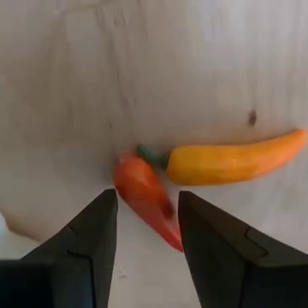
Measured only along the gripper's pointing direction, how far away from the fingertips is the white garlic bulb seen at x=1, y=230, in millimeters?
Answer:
Approx. 7 mm
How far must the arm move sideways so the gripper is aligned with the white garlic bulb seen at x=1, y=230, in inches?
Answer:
2.5 in to the left
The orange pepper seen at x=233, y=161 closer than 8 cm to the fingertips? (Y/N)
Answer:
Y
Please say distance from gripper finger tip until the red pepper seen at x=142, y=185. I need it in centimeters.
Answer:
Approx. 1.1 cm
